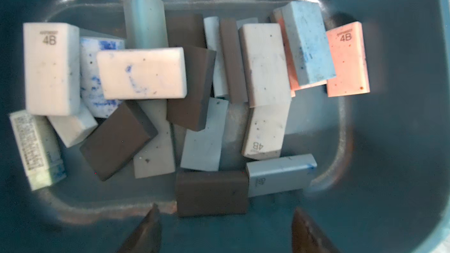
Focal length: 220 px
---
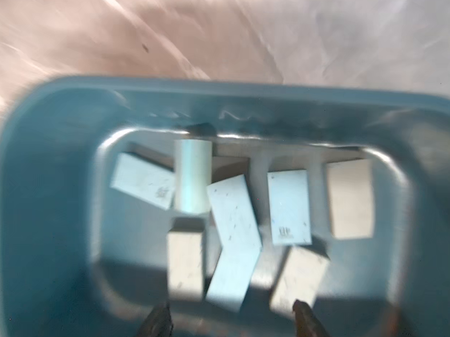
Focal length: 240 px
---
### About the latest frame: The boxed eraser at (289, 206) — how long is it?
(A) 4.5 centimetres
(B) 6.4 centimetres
A

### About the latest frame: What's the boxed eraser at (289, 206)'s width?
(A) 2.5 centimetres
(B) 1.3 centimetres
A

